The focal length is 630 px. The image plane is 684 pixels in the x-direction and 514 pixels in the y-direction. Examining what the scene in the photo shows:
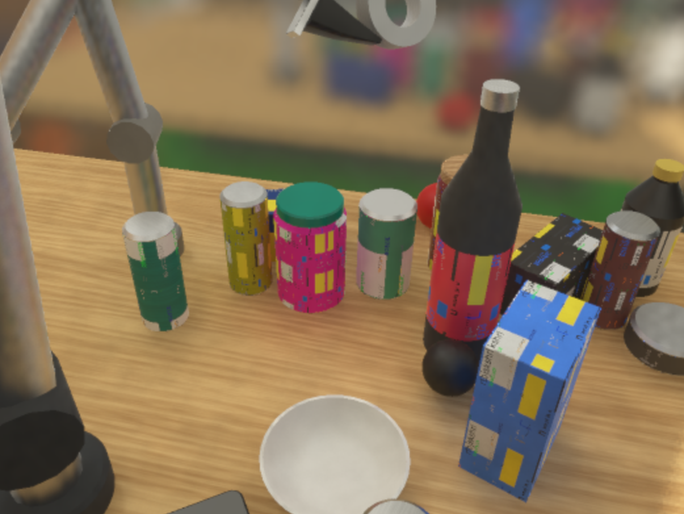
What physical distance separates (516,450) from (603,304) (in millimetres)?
254

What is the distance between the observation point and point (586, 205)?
100.2 centimetres

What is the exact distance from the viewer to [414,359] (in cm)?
69.1

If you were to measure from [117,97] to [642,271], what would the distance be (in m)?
0.596

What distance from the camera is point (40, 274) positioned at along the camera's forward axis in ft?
2.603

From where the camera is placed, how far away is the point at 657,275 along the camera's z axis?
0.763 metres

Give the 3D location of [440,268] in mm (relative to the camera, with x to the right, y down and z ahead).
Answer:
(97, 12, 627)

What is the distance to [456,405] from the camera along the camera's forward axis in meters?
0.642

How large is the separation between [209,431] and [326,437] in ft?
0.370

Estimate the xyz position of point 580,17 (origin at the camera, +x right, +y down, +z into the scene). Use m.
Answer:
(0.319, -0.319, 0.839)

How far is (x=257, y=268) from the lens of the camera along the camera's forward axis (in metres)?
0.742

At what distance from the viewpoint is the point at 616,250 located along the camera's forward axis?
0.668 m

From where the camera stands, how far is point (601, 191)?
982 millimetres

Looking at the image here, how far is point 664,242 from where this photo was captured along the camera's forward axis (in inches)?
28.76

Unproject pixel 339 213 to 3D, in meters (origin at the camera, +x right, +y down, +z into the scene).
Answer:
(-0.003, -0.047, 0.679)
